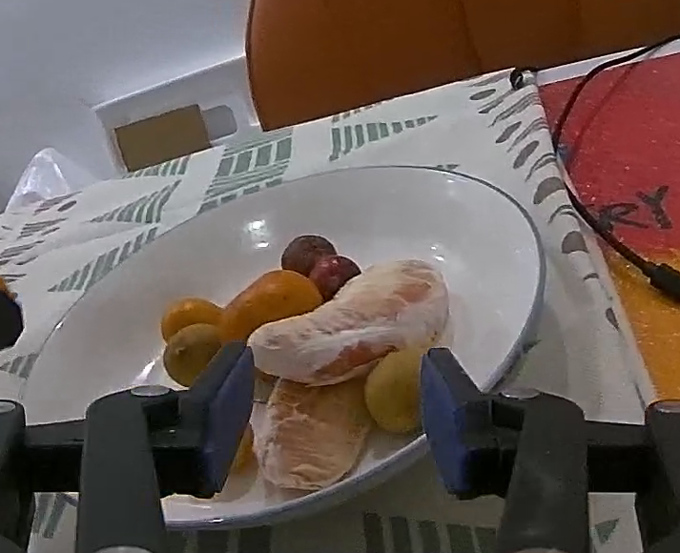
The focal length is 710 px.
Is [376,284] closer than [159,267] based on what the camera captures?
Yes

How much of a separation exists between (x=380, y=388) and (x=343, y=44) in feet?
1.747

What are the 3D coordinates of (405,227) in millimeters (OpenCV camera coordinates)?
(28, -21, 304)

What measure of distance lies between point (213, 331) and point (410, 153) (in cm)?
19.0

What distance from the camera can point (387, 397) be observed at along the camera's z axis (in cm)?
21.7

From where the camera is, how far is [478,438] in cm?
9.7

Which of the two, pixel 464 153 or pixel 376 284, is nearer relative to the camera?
pixel 376 284

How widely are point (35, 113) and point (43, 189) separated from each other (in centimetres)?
25.2

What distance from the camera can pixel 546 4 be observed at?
685mm

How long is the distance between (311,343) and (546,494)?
161 millimetres

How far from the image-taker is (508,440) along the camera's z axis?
0.096m

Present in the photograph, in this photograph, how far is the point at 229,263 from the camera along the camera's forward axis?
33.0cm

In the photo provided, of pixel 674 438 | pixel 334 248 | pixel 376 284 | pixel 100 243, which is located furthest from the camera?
pixel 100 243

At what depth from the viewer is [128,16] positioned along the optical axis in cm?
159.5

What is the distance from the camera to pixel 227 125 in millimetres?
1705

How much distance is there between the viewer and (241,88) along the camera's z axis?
5.441ft

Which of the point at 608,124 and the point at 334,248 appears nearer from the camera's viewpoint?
the point at 334,248

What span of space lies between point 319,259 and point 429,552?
135mm

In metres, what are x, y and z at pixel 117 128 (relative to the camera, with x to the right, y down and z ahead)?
(-0.558, -0.363, 1.698)

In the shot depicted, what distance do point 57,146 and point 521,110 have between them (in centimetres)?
165.1

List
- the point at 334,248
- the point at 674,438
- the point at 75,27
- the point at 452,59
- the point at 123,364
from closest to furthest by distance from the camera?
the point at 674,438 → the point at 123,364 → the point at 334,248 → the point at 452,59 → the point at 75,27

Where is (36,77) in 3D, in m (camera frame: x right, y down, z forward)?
(-0.789, -0.500, 1.679)

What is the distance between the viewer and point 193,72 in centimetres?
164.0
